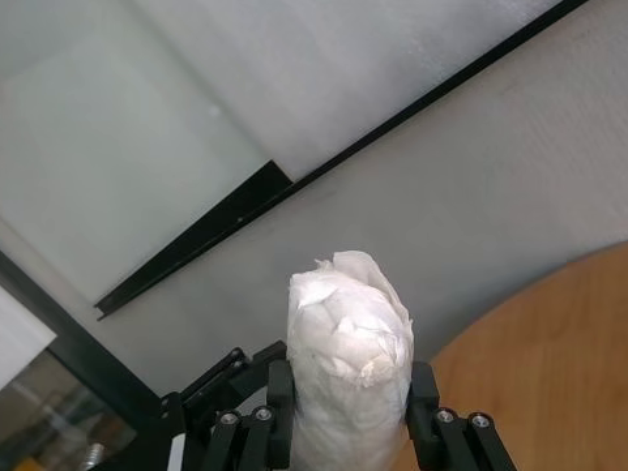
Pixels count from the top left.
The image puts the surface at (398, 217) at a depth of 69 cm.
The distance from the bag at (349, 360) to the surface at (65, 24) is 85 cm.
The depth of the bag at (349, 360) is 14 cm.
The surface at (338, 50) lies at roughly 54 cm from the camera.
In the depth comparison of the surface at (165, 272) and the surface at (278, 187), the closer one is the surface at (278, 187).
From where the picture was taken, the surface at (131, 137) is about 90 cm away.
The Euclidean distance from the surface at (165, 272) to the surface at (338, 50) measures 83 cm.
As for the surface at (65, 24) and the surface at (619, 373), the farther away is the surface at (65, 24).
